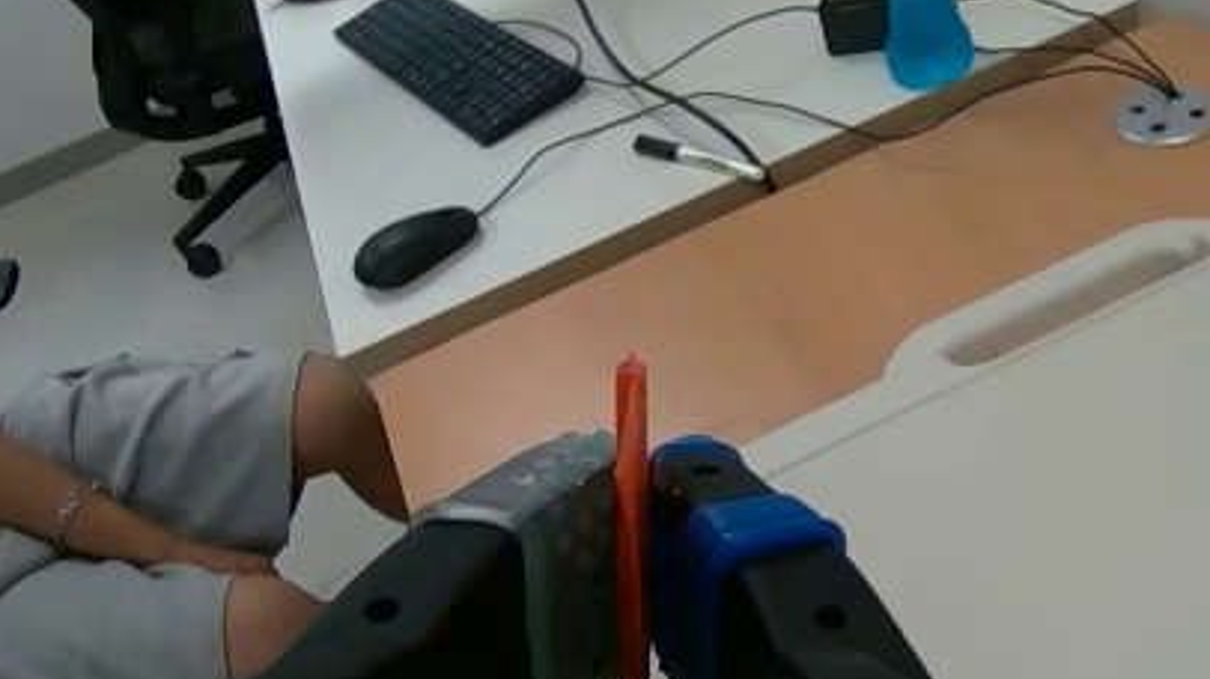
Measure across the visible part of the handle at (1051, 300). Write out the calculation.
Real span ~ 12.9 cm
Opposite edges: (887, 378), (1208, 227)
Apparent span = sqrt((1208 - 887)**2 + (378 - 227)**2) = 355 px
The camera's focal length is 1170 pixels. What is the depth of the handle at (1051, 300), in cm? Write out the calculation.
Depth = focal length * real span / apparent span = 1170 * 12.9 / 355 = 42.5 cm
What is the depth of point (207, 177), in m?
2.680
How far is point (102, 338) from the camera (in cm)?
236.1
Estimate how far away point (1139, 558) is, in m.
0.329
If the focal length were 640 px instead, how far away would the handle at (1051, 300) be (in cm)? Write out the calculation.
Depth = focal length * real span / apparent span = 640 * 12.9 / 355 = 23.3 cm
